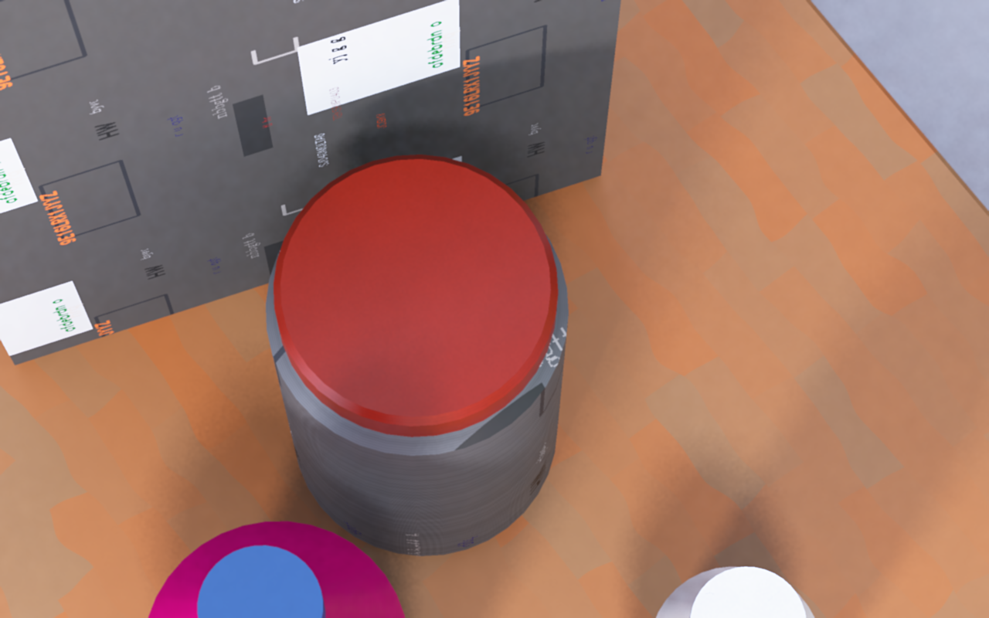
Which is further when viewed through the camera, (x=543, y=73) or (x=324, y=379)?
(x=543, y=73)

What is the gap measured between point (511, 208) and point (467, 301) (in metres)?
0.028

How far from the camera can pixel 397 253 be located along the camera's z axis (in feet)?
2.568

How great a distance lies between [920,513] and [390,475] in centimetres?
19.1

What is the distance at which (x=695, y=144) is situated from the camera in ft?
3.119

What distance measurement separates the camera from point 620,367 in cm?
92.9

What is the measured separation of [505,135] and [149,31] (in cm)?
17.9

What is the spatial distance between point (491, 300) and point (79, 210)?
124 millimetres

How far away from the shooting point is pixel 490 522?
2.904 feet

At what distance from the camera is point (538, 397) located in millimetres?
794

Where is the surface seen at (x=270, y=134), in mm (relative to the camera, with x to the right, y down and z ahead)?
(-61, -48, 817)

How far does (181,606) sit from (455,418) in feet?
0.278

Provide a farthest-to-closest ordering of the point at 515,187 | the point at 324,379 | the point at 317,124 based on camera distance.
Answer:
the point at 515,187, the point at 317,124, the point at 324,379

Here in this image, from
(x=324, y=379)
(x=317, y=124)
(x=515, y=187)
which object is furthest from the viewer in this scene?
(x=515, y=187)

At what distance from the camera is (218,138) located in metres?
0.807

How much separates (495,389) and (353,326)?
41 mm

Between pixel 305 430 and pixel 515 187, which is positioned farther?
pixel 515 187

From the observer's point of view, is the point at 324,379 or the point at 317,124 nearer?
the point at 324,379

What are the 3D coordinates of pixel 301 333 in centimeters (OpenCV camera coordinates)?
(-5.0, 0.6, 77.6)

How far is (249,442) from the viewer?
36.28 inches

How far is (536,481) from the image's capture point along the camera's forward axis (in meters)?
0.891

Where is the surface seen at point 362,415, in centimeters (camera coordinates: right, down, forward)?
(-3.4, 2.7, 77.2)

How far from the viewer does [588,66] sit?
0.851 meters
